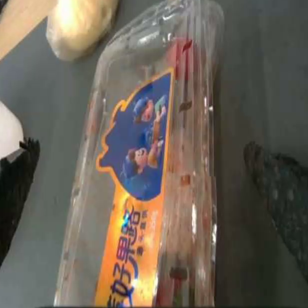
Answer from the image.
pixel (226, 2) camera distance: 19 centimeters
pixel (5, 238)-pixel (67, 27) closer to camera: Pixel (5, 238)
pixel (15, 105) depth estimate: 35 centimeters
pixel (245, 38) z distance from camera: 17 centimeters
